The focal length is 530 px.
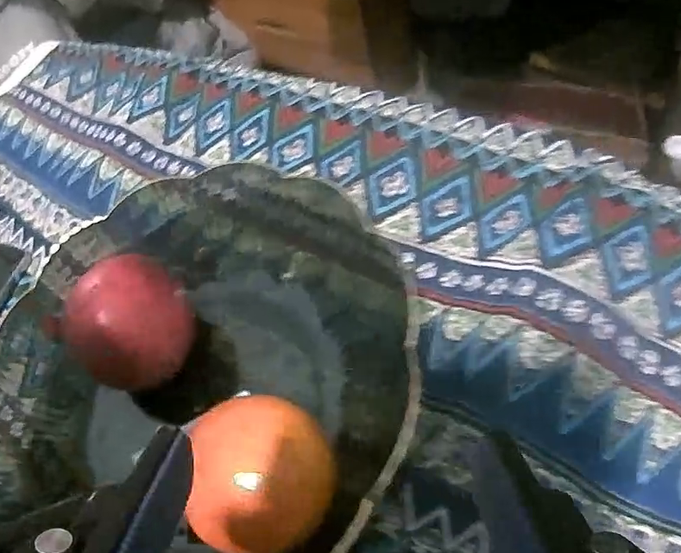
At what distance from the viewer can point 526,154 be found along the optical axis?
285mm

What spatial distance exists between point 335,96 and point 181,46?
0.589 meters

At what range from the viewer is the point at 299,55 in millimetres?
854

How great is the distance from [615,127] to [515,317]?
0.486 m

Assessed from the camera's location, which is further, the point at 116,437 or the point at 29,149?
the point at 29,149

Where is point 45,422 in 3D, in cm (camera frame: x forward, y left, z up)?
(27.1, 17.4, -8.4)

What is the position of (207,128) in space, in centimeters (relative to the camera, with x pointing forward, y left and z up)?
(36.3, 9.4, 10.6)

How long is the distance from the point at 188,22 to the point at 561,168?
754 millimetres

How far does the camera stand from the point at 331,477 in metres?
0.194

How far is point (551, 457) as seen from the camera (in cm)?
20.0

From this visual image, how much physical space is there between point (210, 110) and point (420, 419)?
267 mm

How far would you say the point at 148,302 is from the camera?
0.831 ft

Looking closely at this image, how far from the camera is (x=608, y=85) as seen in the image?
2.034ft

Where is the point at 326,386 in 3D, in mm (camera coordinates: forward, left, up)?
(245, 6, -51)

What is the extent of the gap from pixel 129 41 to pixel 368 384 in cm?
75.2

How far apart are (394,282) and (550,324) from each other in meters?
0.073

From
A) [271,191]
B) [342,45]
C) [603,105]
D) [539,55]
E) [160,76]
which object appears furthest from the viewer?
[342,45]

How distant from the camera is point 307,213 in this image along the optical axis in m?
0.262

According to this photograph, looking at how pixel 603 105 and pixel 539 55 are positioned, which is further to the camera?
pixel 539 55

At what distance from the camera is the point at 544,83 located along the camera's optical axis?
0.667 metres

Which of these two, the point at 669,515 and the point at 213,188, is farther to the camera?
the point at 213,188

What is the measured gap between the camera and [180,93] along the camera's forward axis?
0.383 m

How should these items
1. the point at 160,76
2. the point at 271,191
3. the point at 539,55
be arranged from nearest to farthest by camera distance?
the point at 271,191
the point at 160,76
the point at 539,55
